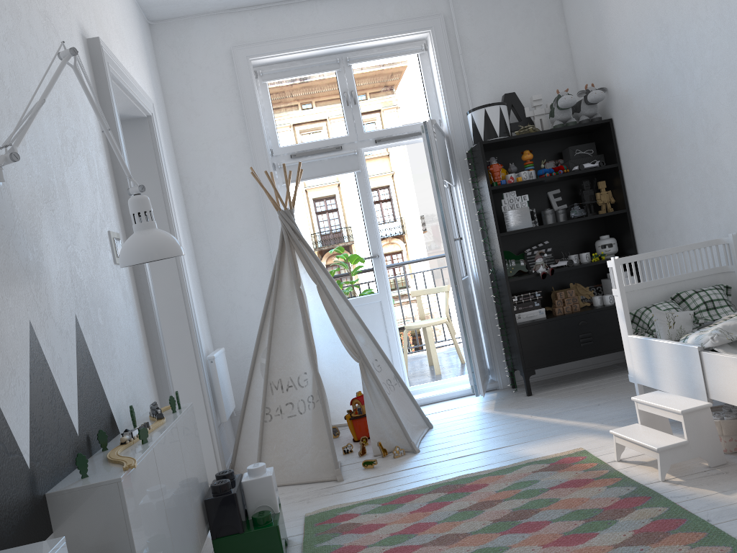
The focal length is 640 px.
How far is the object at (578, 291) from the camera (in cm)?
440.7
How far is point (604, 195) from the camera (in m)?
4.311
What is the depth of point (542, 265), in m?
4.093
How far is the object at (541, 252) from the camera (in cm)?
442.1
